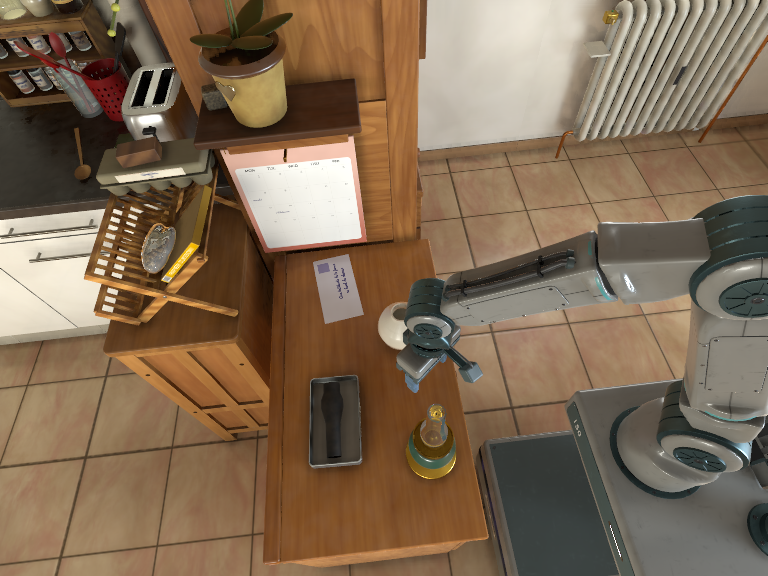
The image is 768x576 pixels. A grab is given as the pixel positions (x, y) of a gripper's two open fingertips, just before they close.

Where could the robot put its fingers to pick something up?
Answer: [[320, 420], [346, 419]]

